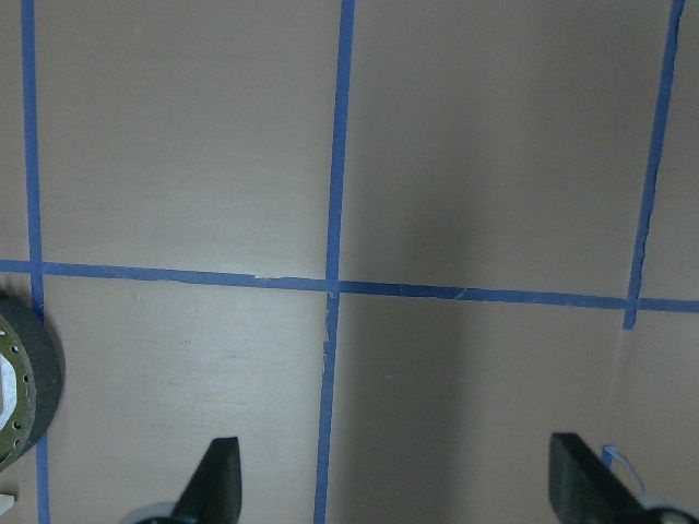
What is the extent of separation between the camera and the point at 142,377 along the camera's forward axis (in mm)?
424

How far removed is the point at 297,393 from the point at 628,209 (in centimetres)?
30.5

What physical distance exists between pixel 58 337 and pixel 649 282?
48.5cm

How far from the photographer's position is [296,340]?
0.42 m

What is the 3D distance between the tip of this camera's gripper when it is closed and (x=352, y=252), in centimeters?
25.5

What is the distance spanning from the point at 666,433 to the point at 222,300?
39.0cm

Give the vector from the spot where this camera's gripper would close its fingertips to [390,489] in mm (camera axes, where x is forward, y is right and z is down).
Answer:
(277, 20, 138)

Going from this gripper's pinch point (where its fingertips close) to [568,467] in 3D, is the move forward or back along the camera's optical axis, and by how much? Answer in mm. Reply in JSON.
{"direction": "back", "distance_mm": 28}

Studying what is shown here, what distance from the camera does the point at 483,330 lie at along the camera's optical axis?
415 mm

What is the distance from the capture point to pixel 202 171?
39.7 cm

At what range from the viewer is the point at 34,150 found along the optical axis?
396 millimetres

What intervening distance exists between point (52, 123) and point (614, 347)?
0.48 meters

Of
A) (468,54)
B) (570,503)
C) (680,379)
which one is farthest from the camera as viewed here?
(680,379)

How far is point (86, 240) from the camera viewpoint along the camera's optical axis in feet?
1.33

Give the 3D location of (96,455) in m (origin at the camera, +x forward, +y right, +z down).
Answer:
(0.435, -0.220, 0.165)

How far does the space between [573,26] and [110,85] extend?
35.3cm

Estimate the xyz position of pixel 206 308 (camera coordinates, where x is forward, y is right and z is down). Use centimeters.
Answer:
(41.4, -11.9, 3.6)

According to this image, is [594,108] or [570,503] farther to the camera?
[594,108]

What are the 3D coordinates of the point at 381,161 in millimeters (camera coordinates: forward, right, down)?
(395, 23, -80)

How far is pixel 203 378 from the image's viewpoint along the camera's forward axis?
423 millimetres

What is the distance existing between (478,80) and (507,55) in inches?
1.09

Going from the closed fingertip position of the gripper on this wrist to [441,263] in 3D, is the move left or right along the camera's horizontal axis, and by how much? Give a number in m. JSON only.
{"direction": "right", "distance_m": 0.059}

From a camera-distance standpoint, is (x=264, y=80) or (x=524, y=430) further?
(x=524, y=430)

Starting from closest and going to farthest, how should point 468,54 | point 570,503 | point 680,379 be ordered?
point 570,503 → point 468,54 → point 680,379

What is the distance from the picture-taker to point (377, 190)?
39.8cm

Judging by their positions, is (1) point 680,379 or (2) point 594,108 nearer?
(2) point 594,108

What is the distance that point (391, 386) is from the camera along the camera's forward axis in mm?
423
